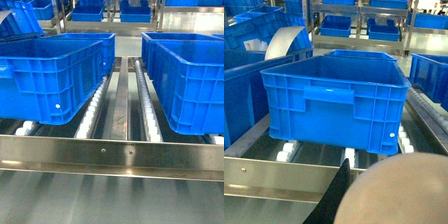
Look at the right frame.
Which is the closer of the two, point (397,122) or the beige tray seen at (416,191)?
That's the beige tray seen at (416,191).
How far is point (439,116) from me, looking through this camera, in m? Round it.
0.67 m, roughly.
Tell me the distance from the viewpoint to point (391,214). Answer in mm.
Point (391,214) sits about 63 mm away.
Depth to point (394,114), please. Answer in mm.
Somewhere near 380 mm.
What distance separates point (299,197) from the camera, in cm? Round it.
Maybe 38 cm.
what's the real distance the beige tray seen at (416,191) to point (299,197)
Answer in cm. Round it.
Around 36 cm, point to point.
